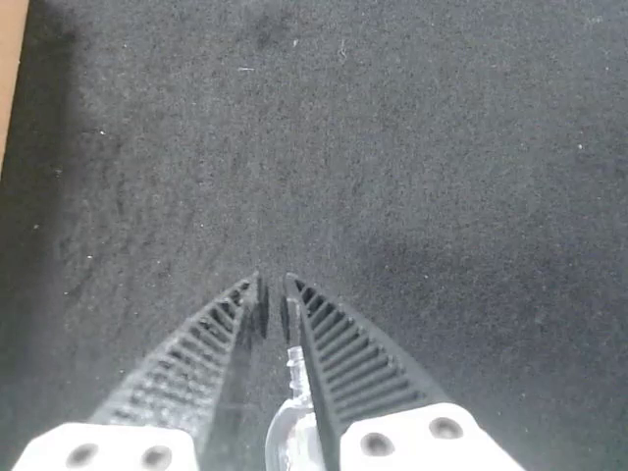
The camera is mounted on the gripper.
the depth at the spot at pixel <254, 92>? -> Approximately 7.6 inches.
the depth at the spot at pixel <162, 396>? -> Approximately 3.4 inches.
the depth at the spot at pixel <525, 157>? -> Approximately 7.1 inches.
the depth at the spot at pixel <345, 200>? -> Approximately 7.2 inches.
